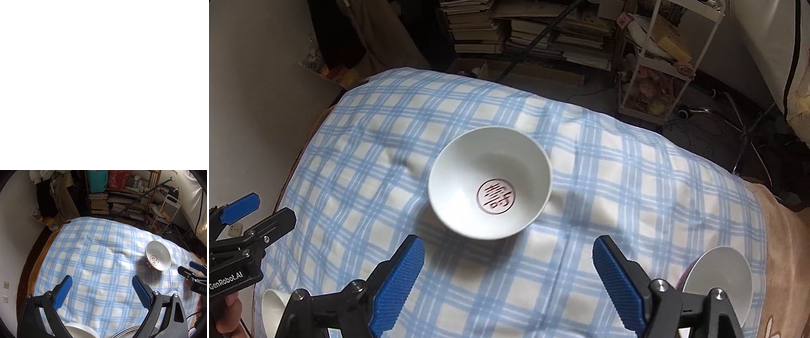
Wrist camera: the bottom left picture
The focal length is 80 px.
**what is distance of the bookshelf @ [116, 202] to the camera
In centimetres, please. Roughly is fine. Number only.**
73

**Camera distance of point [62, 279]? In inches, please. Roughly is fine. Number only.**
9

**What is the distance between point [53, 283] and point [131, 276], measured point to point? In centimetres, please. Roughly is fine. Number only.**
27

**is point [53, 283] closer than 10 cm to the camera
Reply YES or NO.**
NO

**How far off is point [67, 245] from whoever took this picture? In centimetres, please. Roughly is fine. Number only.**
30

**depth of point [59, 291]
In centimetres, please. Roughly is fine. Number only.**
7

